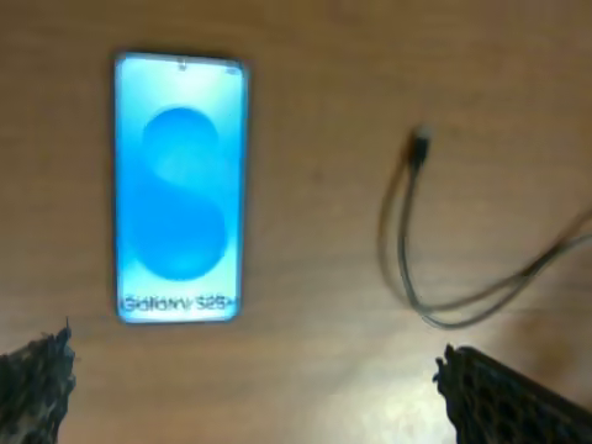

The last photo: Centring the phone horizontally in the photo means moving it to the right.
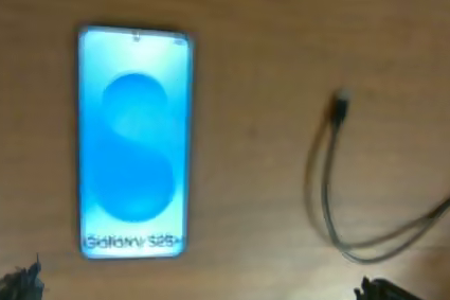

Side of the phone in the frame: left.
